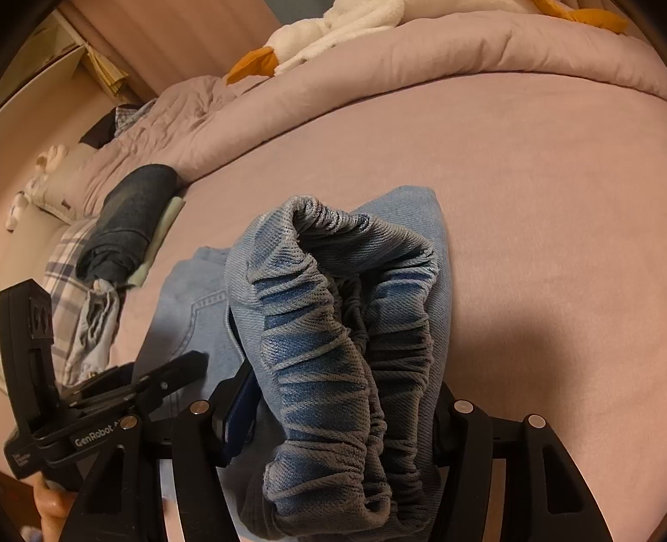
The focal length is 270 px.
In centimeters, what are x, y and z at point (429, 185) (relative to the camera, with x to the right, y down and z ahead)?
(7.2, -6.5, 18.5)

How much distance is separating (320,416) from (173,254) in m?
0.359

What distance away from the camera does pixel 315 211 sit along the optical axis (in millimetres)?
82

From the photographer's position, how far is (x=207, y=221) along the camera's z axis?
32.7 centimetres

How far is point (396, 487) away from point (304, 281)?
0.076 m

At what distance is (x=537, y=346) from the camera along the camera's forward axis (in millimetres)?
99

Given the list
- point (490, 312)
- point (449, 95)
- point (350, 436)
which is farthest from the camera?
point (449, 95)

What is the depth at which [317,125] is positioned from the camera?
0.324 m

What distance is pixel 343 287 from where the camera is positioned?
0.105 metres

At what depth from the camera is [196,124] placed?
49.1 centimetres

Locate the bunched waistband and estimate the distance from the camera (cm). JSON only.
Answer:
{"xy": [337, 337], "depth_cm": 7.2}

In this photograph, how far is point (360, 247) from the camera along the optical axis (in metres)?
0.096

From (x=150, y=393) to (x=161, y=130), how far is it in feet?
2.851

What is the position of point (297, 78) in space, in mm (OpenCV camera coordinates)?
(-53, -293, 322)

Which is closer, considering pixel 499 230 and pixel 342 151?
pixel 499 230

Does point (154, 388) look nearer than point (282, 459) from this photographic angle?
No

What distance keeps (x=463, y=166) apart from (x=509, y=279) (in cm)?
10.2

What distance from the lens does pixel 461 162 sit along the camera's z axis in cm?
18.2
